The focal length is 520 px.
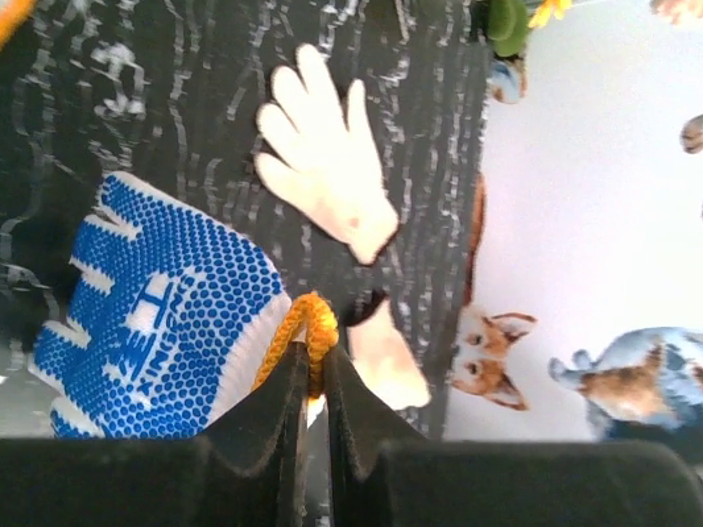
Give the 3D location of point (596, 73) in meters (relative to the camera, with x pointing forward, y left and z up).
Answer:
(0.772, -0.350, 0.272)

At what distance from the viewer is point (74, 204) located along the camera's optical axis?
0.288 m

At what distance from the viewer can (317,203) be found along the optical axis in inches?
18.15

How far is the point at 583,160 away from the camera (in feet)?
2.531

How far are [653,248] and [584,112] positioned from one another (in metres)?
0.218

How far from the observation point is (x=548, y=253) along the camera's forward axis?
2.586 feet

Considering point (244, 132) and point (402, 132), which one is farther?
point (402, 132)

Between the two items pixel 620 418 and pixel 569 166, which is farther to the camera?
pixel 569 166

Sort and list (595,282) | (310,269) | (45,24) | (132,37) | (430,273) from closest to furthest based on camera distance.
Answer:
(45,24), (132,37), (310,269), (430,273), (595,282)

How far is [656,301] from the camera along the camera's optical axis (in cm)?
70.6

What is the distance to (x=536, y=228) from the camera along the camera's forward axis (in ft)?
2.625

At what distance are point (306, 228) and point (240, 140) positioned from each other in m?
0.105

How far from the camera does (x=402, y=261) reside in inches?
24.27

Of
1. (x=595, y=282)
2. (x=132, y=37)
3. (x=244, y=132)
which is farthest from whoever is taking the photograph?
(x=595, y=282)

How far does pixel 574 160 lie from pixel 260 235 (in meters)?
0.552

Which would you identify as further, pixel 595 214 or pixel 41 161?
pixel 595 214

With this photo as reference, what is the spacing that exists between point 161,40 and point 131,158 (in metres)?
0.079

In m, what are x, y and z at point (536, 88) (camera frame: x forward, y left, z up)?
(0.819, -0.281, 0.266)

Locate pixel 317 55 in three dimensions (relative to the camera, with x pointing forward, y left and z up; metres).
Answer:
(0.446, 0.030, 0.176)

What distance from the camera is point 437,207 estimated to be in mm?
677

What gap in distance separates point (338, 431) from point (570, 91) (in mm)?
826

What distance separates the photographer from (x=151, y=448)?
0.106 feet
